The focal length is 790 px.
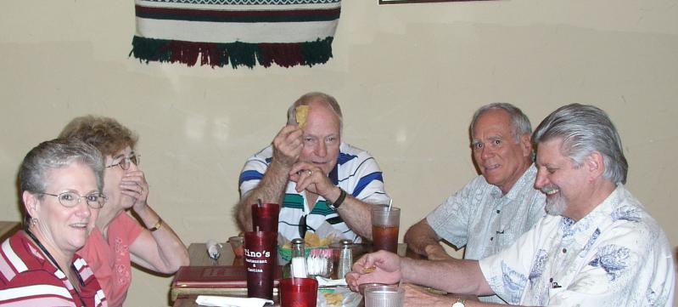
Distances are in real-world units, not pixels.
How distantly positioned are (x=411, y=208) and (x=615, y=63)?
120cm

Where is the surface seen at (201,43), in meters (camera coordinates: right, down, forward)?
(-0.65, -0.52, 3.73)

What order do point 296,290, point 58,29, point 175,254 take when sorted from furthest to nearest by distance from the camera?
point 58,29 → point 175,254 → point 296,290

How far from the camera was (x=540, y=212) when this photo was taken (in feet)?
8.96

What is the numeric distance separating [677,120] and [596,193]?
6.43 feet

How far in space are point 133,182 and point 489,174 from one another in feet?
4.35

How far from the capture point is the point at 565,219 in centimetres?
218

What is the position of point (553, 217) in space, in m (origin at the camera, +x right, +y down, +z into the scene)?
(0.62, 0.18, 2.28)

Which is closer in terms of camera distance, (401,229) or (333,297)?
(333,297)

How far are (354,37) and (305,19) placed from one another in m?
0.24

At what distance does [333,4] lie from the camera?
12.1 ft

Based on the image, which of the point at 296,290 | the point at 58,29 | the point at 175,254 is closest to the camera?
the point at 296,290

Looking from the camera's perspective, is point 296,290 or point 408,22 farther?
point 408,22

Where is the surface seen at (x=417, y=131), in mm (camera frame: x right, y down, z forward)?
(377, -107, 3816)

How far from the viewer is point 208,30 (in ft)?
12.2

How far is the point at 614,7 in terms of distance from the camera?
3.73 metres

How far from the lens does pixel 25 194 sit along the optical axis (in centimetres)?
185

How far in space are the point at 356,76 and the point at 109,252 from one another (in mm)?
1655

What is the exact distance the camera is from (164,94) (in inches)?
148

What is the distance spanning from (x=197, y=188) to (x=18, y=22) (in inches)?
44.8

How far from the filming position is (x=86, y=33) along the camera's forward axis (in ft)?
12.2

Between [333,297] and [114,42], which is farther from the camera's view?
[114,42]

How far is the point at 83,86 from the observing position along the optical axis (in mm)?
3748
